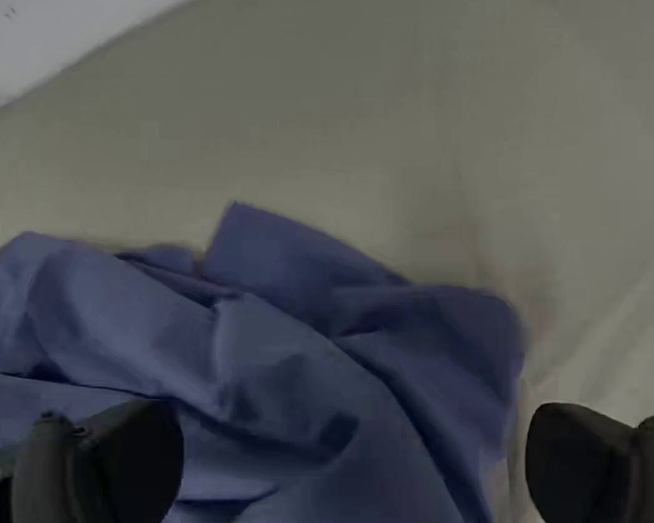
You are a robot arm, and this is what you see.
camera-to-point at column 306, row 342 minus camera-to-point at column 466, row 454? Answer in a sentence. The range offset of the point at column 306, row 342 beyond the point at column 466, row 454 is 0.055 metres.
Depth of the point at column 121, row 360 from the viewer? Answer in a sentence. Looking through the camera, the point at column 121, row 360 is about 0.229 metres away.
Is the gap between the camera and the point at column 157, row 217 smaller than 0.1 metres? no
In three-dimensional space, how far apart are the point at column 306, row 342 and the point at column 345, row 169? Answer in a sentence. A straight line from the point at column 306, row 342 to the point at column 345, row 169 would be 0.125 metres long.
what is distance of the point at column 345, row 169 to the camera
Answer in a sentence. The camera is separated from the point at column 345, row 169 by 0.246 metres.
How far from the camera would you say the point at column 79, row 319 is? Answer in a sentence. From where the picture was taken, the point at column 79, row 319 is about 0.235 metres away.
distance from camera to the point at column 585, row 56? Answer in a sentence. The estimated depth of the point at column 585, row 56 from the camera is 0.233 metres.
